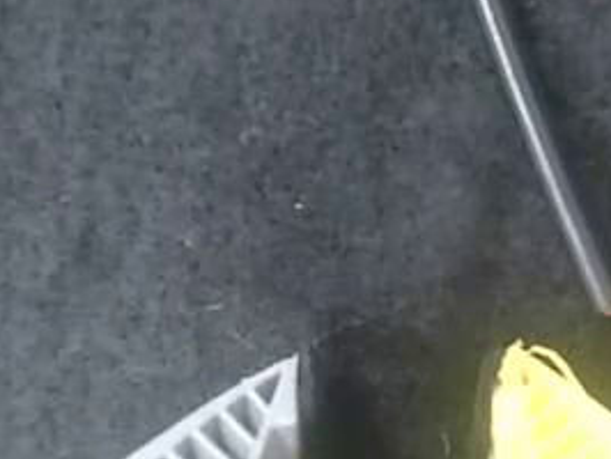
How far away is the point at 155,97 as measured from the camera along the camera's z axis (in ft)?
0.417

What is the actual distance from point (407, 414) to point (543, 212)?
2.9 cm

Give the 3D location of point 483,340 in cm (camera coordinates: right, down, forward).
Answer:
(2.1, 1.3, 12.0)

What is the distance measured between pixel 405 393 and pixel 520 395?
0.015 metres

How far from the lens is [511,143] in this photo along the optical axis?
11.8 cm

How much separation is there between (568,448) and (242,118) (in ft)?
0.175

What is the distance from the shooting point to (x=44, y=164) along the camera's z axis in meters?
0.131

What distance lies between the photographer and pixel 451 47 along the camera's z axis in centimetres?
11.9

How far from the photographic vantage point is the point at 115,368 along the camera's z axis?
131mm

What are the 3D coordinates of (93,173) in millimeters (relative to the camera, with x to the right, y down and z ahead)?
(-25, -7, 129)

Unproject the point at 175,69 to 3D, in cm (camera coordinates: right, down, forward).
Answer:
(-1.5, -1.9, 12.6)

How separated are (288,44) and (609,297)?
4.7 centimetres

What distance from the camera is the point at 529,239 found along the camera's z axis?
0.389 ft

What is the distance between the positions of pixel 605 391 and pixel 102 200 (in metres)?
0.064

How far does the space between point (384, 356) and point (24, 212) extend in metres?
0.047

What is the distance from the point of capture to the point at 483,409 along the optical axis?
0.397 feet

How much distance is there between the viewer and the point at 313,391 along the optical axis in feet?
0.411

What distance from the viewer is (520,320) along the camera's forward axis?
119 mm
